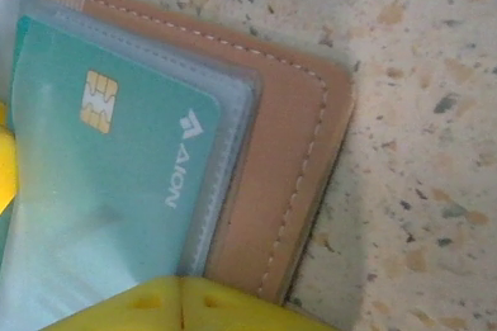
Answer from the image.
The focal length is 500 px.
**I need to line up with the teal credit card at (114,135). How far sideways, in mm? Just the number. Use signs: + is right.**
-14

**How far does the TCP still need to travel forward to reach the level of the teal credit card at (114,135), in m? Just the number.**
0.017

